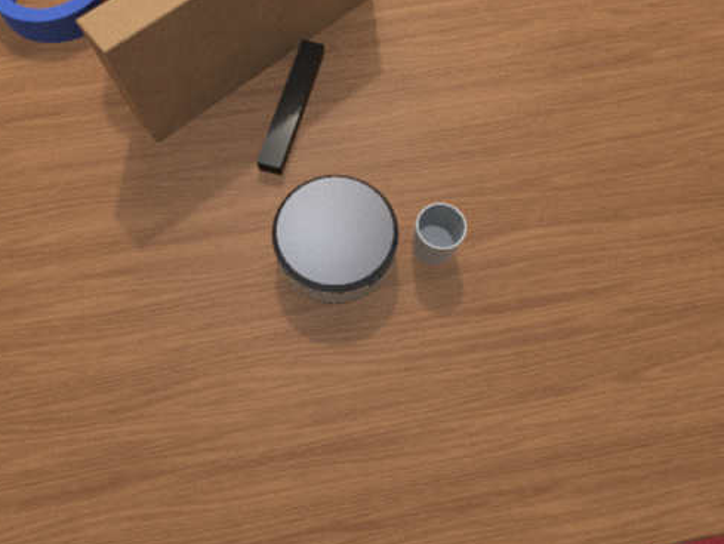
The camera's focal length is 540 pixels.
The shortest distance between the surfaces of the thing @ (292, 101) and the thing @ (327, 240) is 2.9 cm.
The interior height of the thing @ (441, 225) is 3.2 cm.
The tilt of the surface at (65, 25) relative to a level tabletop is 89 degrees.
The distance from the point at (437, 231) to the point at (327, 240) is 8.5 cm.
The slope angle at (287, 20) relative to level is 90 degrees.
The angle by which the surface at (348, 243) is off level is 0 degrees.
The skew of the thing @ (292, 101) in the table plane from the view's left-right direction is 75 degrees.
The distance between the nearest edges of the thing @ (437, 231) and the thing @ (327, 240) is 1.1 cm.
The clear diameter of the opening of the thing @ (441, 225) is 3.1 cm.
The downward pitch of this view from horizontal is 71 degrees.
